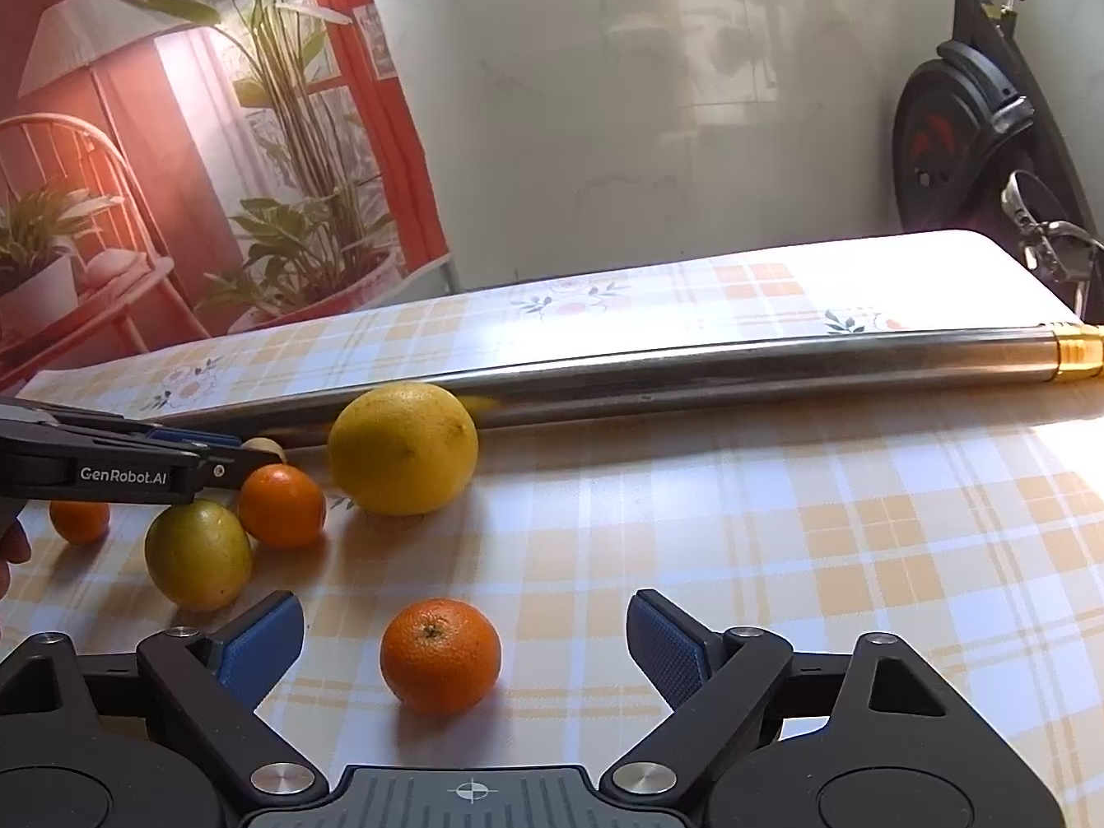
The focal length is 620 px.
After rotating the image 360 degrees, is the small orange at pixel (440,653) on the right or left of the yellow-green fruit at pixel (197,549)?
right
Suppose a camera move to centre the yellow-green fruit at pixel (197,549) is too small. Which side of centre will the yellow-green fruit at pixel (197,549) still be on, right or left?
left
